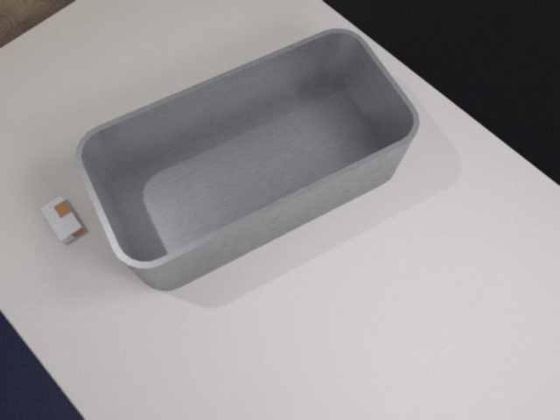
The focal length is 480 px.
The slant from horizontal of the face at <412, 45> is 90°.
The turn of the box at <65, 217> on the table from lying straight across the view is 53°.
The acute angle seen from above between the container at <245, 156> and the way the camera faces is 58°.
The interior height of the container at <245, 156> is 4.2 inches.
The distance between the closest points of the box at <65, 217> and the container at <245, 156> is 1.5 inches.
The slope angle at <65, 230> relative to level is 1°.
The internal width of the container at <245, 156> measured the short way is 7.0 inches.
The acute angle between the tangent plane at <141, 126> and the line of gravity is 0°.
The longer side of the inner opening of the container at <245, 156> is 14.8 inches.
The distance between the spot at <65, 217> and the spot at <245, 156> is 10.0 inches.
